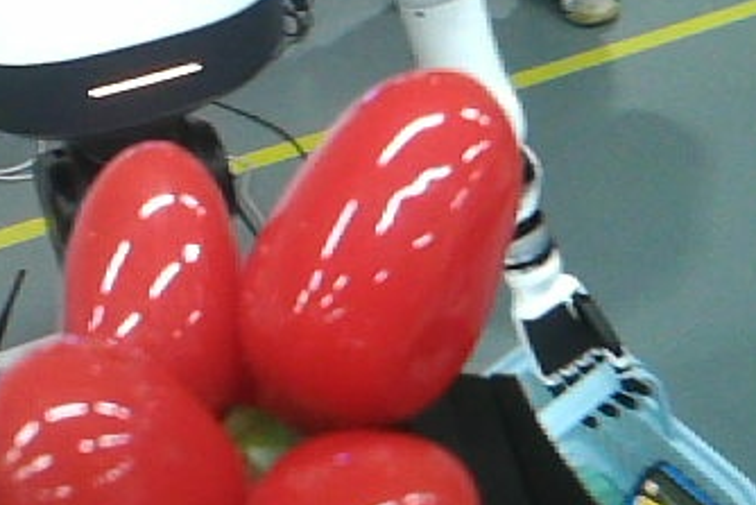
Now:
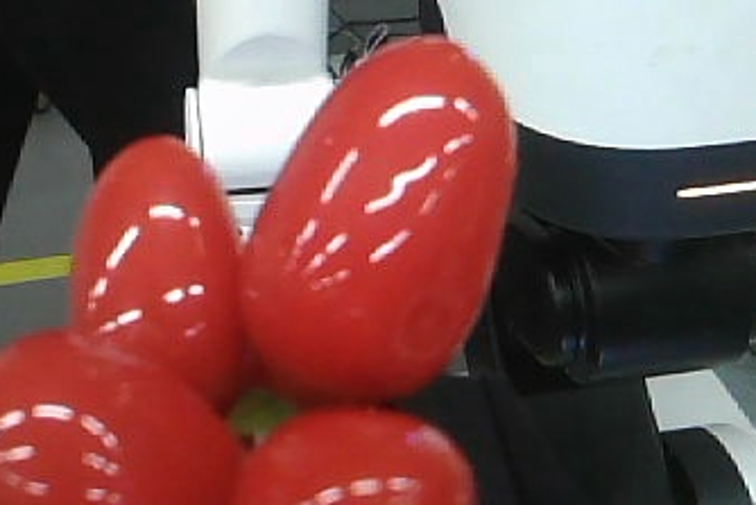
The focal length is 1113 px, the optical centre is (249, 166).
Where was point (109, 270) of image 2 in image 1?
moved
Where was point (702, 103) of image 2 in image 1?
[85, 19]
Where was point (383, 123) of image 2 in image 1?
moved
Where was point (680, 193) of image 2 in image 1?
[90, 94]
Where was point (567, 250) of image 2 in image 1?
[66, 169]
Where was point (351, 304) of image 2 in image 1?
moved
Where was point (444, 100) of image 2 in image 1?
moved
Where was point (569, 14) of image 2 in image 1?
out of view
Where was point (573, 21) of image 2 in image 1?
out of view
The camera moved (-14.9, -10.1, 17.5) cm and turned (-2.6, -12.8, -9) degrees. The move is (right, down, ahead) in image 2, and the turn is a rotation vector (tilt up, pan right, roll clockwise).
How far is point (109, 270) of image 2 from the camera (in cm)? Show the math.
Same point in image 1: it moved, so can't triangulate
Estimated depth ≈ 9.4 cm
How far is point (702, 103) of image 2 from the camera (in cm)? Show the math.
Same point in image 1: (85, 19)
Lens distortion: small
Without the rotation = (85, 19) rotated by (2.6, 12.8, 9) degrees = (363, -36)
Shift in x = 363 − 702 = -339 px
Pixels from centre = 363 − 249 = 114 px
Depth = (focal length × move right − pixels from centre × move ahead) ÷ shift = (1113 × (-14.9) − 114 × 17.5) ÷ (-339) = (-16583.7 − 1995) ÷ (-339) = -18578.7 ÷ (-339) = 54.8 cm
